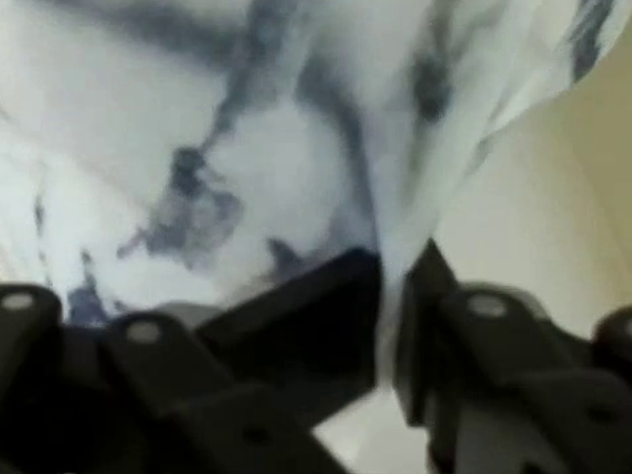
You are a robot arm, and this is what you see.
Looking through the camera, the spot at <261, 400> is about 4.1 in away.
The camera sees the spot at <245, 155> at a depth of 5.6 in.
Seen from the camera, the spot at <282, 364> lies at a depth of 5.1 in.
